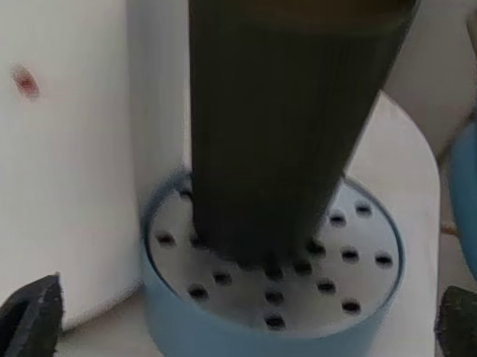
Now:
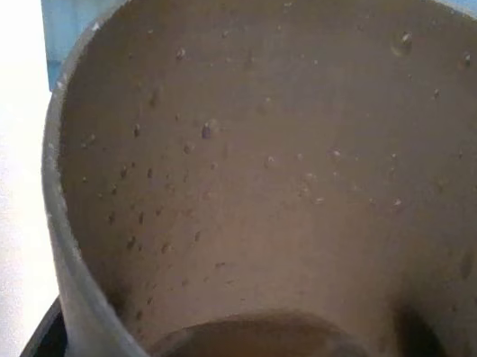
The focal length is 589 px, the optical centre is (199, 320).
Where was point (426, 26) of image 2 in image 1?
out of view
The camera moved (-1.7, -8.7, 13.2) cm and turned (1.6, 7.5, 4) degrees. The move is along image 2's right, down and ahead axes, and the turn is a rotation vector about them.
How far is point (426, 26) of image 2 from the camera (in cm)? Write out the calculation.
Same point in image 1: out of view, so can't triangulate
Depth by eye ≈ 11.0 cm
